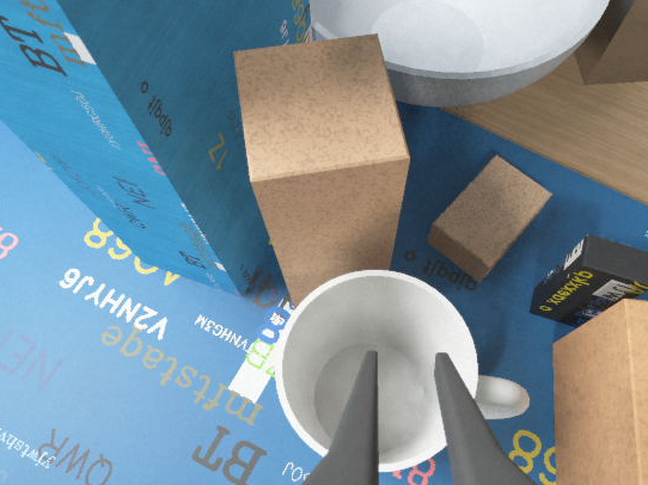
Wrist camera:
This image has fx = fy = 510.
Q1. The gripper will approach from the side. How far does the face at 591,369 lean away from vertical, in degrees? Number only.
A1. 0

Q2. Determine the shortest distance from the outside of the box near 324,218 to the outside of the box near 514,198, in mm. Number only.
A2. 33

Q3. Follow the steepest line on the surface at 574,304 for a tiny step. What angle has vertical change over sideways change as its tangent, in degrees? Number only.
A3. 90

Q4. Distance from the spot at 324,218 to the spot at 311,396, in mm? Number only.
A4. 115

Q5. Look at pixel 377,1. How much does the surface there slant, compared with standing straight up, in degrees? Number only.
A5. 54

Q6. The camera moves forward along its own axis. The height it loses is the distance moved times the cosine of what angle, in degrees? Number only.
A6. 25

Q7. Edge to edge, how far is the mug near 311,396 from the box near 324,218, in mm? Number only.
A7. 9

